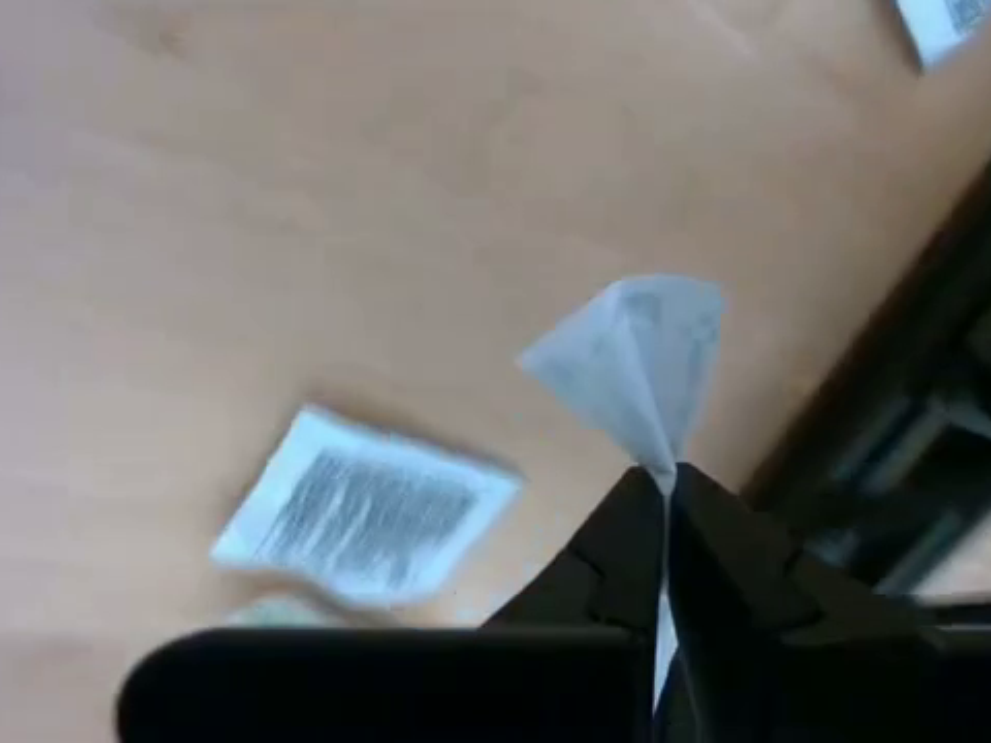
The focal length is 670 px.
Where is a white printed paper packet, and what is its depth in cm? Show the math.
Position in the image: (370, 506)
Endpoints: (258, 483), (466, 551)
Size in the image = sqrt((466 - 258)^2 + (551 - 483)^2) = 219 px
Physical size: about 6.0 cm
Depth = focal length * physical size / size in the image = 670 * 6.0 / 219 = 18.4 cm
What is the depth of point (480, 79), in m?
0.121
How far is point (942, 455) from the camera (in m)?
0.199
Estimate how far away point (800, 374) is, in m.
0.185
